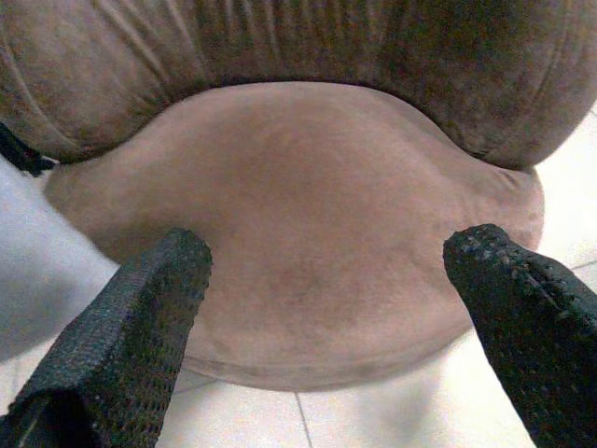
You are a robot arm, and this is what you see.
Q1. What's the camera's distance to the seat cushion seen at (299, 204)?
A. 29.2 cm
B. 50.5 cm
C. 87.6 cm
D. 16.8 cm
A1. B. 50.5 cm

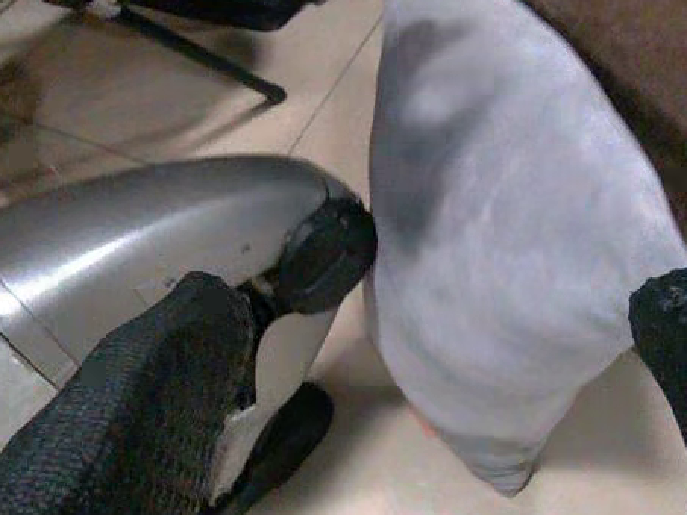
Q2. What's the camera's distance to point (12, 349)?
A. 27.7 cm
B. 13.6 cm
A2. A. 27.7 cm

